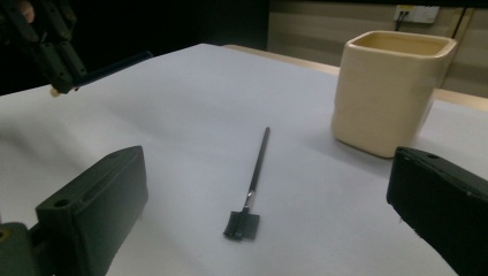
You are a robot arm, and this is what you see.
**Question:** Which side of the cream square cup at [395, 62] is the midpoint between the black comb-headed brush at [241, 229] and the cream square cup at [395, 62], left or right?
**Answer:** left

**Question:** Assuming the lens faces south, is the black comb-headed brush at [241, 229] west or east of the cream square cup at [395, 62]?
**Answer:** east

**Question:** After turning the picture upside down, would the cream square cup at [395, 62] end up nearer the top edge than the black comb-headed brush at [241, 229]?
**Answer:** no

